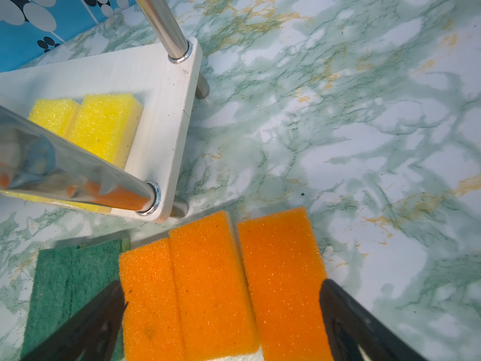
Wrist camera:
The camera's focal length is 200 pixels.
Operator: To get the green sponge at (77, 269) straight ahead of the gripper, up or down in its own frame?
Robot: down
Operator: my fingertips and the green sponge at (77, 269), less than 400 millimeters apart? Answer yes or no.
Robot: yes
